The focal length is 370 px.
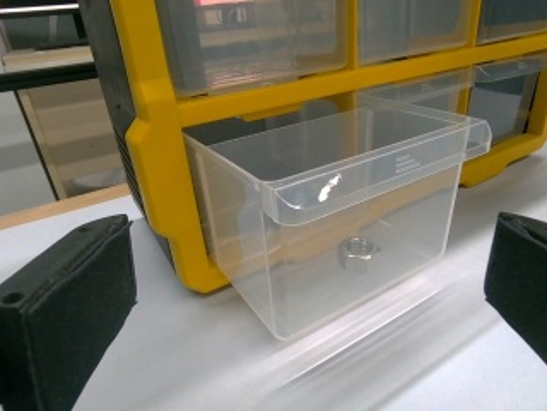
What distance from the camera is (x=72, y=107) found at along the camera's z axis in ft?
3.942

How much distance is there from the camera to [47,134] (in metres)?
1.190

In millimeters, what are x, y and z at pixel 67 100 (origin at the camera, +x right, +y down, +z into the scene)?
(-668, -341, 1189)

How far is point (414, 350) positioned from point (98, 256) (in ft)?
0.554

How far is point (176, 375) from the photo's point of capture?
7.26 inches

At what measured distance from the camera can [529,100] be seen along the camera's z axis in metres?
0.367

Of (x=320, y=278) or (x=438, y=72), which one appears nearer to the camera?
(x=320, y=278)

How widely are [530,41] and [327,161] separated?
0.226m

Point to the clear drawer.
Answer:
(351, 206)

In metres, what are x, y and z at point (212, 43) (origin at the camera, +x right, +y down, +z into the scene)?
(-0.031, -0.082, 0.188)

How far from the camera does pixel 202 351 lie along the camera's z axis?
0.647 feet

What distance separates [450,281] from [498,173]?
0.595 feet

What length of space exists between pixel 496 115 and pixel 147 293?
0.344 meters

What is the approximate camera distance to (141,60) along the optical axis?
0.166 metres

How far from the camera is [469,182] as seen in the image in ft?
1.100

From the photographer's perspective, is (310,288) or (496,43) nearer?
(310,288)

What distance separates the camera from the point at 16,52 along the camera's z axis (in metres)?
1.311

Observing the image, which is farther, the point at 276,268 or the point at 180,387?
the point at 180,387
